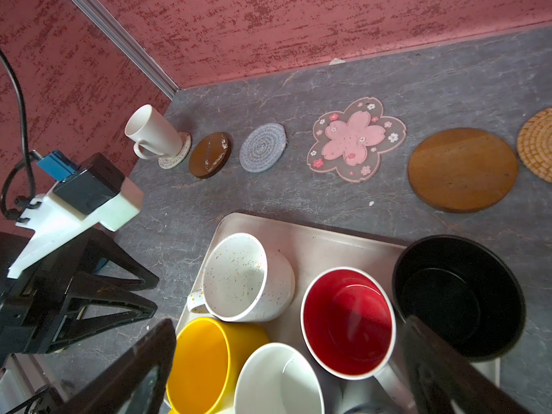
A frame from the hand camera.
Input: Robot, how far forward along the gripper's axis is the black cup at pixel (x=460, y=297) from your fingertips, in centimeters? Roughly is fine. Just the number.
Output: 11
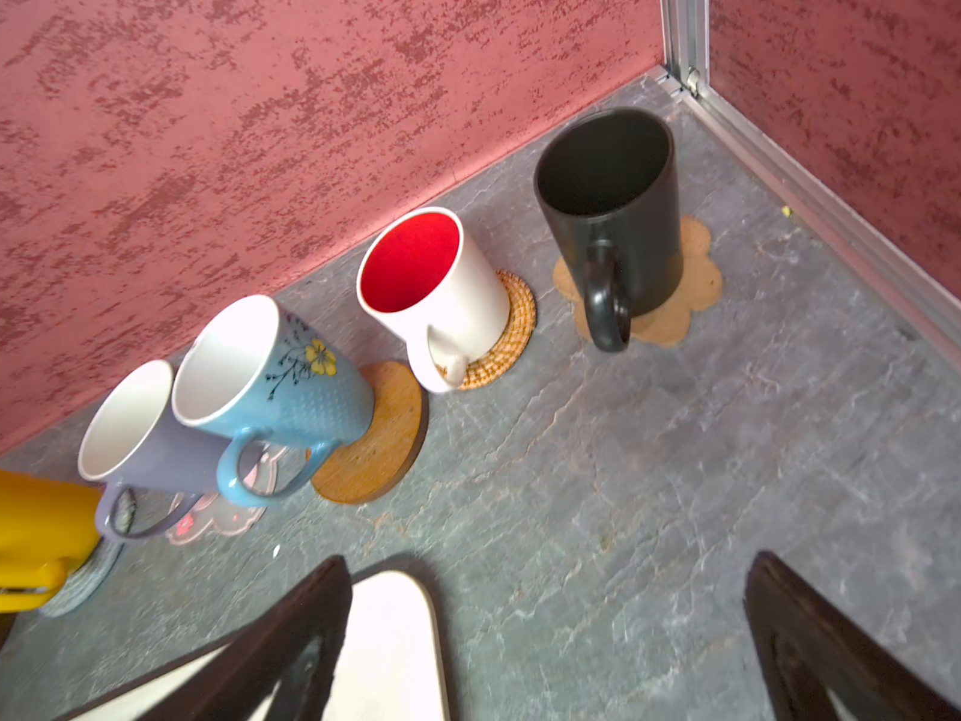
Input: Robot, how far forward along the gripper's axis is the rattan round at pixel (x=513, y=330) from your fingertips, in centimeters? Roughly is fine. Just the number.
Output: 23
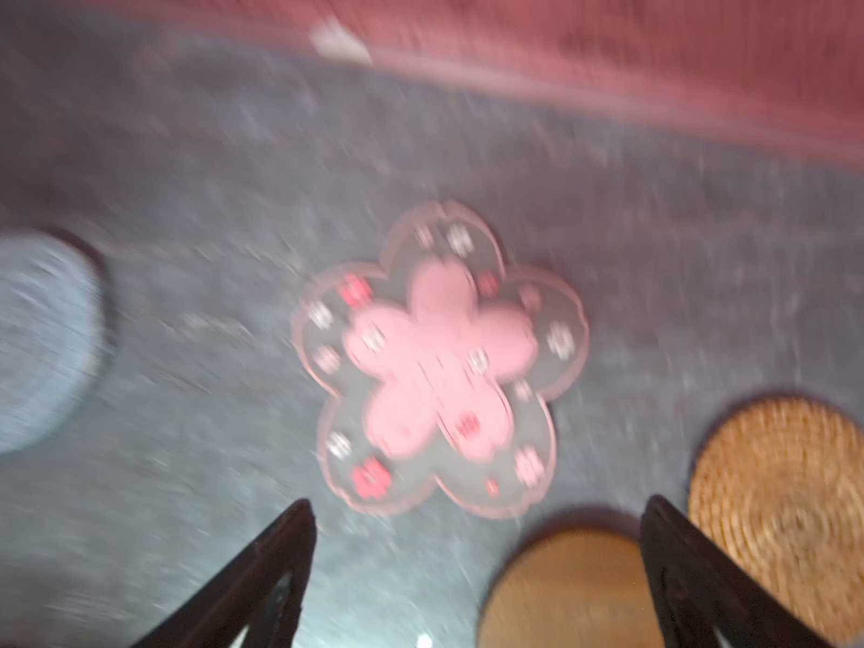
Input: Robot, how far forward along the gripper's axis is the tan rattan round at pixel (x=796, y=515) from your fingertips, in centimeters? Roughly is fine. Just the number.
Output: 6
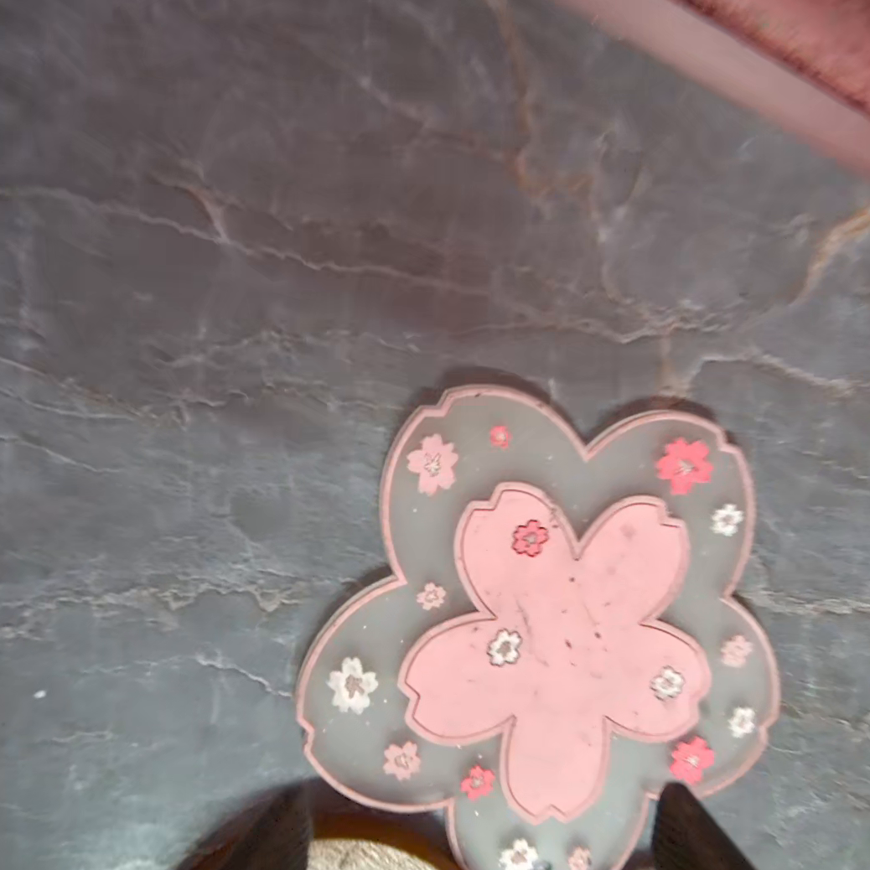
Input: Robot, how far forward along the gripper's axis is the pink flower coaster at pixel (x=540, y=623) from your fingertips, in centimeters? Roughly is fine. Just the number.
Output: 8
